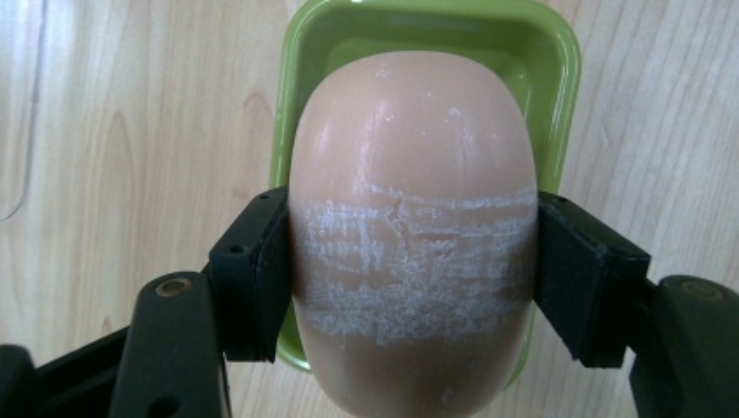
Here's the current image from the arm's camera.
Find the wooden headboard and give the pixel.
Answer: The camera can't see the wooden headboard from here.
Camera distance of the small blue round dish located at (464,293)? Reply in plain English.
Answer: I can't answer that: there isn't a small blue round dish in the photo.
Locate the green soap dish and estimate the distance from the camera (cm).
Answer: (284,129), 12.2 centimeters
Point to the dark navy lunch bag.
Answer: I can't tell, because I don't see any dark navy lunch bag.
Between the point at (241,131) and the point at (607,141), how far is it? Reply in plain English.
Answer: Measured in 3D, the distance from the point at (607,141) to the point at (241,131) is 14.6 centimeters.
